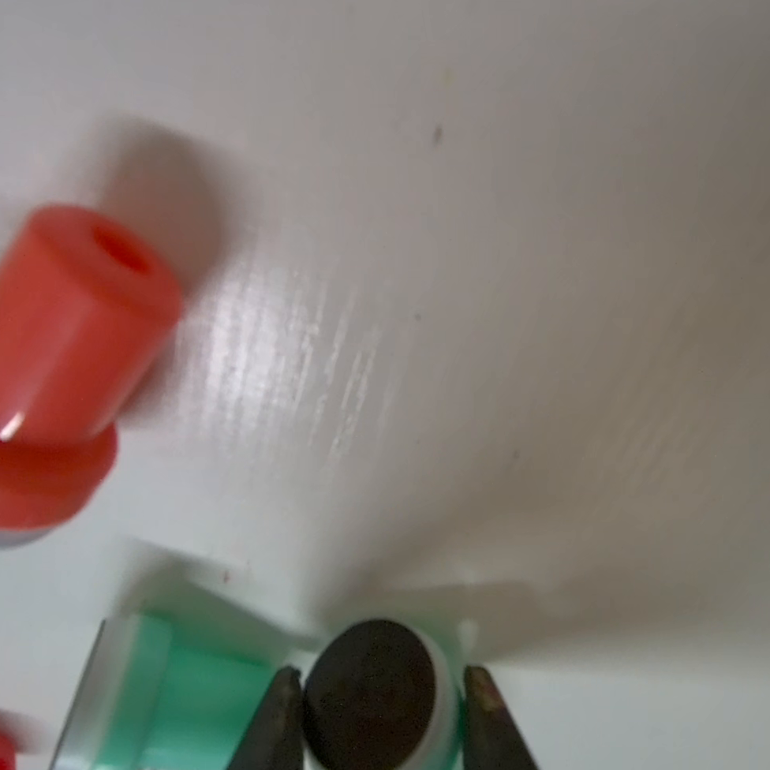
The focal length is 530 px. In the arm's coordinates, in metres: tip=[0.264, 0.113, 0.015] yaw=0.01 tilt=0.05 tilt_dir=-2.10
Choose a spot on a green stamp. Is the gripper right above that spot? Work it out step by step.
Green stamp: at (375, 711)
Where the gripper would land: (386, 705)
Gap right in the image ≈ -0.002 m
Gap up in the image ≈ 0.006 m
Image right, in the arm's axes = (cos(yaw), sin(yaw)) = (cos(0.01), sin(0.01)) = (1.000, 0.010)
Image up, in the arm's axes = (-sin(yaw), cos(yaw)) = (-0.010, 1.000)
Move = gap right × image right + gap up × image up = -0.002 × (1.000, 0.010) + 0.006 × (-0.010, 1.000) = (-0.002, 0.006) m
Target = tip + move = (0.264, 0.113) + (-0.002, 0.006) = (0.262, 0.119) m
Distance to move = √((-0.002)² + 0.006²) = 0.006 m
Lined up (within 0.02 m)? 0.006 < 0.02, so yes
